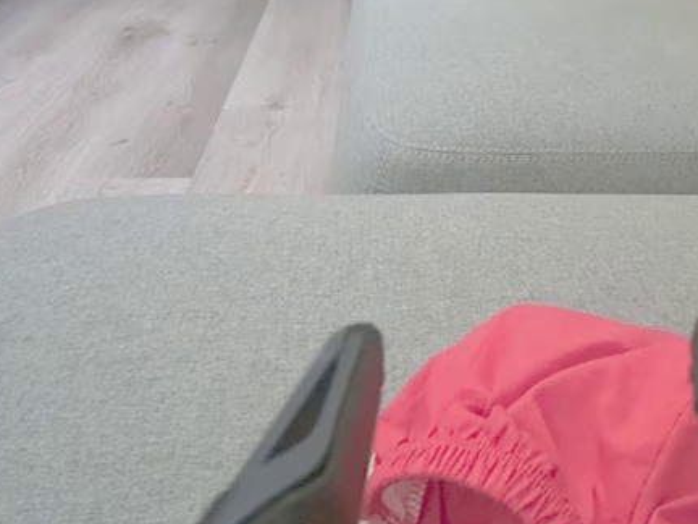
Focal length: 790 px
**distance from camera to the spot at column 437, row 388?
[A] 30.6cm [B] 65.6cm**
A

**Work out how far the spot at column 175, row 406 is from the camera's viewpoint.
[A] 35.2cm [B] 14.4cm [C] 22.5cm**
A

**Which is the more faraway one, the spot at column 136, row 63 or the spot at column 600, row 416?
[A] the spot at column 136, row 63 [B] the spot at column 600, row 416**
A

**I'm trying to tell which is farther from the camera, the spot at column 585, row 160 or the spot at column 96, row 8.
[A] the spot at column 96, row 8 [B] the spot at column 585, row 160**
A

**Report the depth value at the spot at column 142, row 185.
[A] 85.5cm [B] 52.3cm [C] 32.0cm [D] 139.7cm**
D

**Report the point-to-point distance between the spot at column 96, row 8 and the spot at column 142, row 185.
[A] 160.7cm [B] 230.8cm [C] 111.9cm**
C

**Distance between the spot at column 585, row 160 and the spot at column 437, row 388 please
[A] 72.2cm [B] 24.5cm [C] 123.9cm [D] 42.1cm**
D

